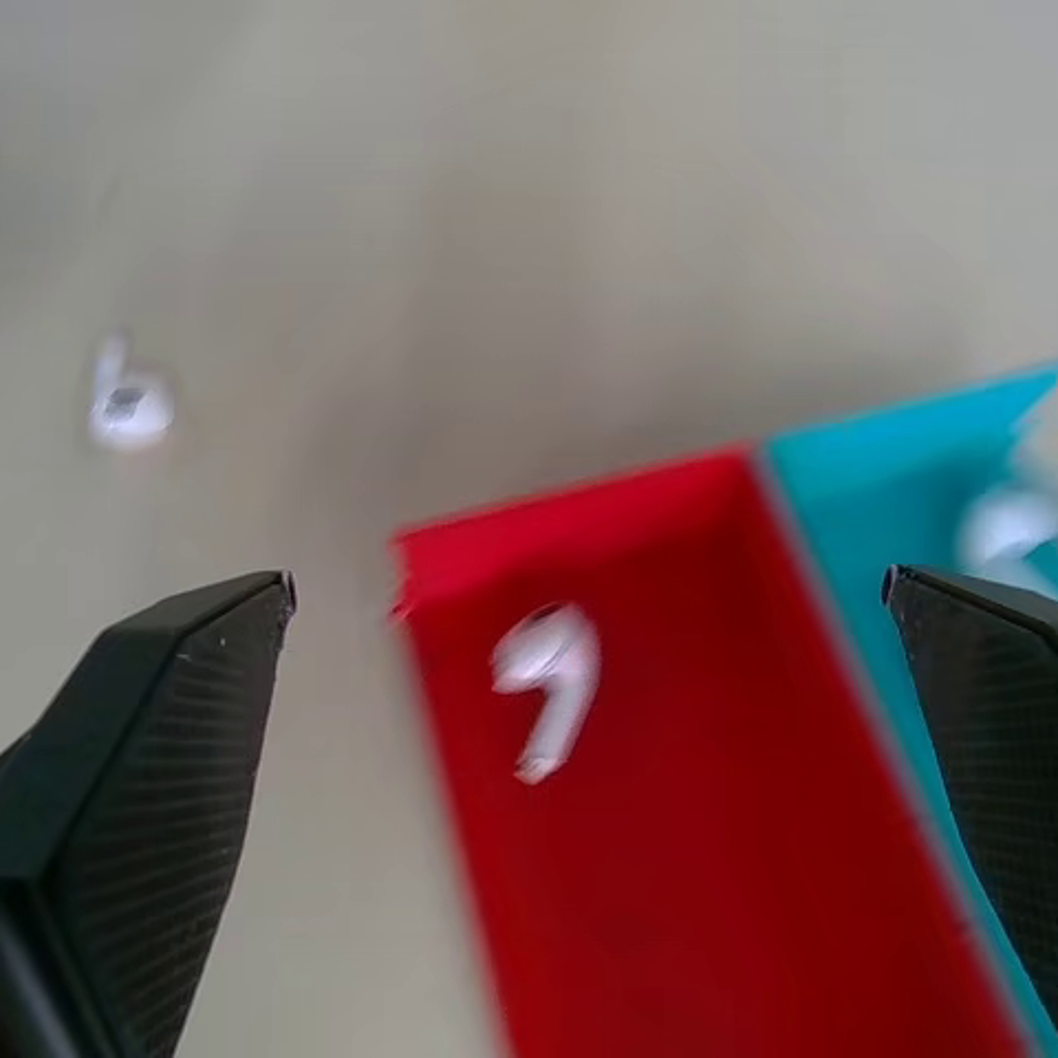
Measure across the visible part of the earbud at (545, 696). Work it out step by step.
True size: about 3.8 cm
Endpoints: (545, 611), (545, 776)
Apparent size = 776 - 611 = 165 px
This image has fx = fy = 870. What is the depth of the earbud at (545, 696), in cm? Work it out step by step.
Distance from the camera = focal length * true size / apparent size = 870 * 3.8 / 165 = 20.0 cm
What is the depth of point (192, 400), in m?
0.258
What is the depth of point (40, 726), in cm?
6.4
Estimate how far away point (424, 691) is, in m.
0.211
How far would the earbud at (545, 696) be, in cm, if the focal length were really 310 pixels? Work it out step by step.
Distance from the camera = focal length * true size / apparent size = 310 * 3.8 / 165 = 7.1 cm
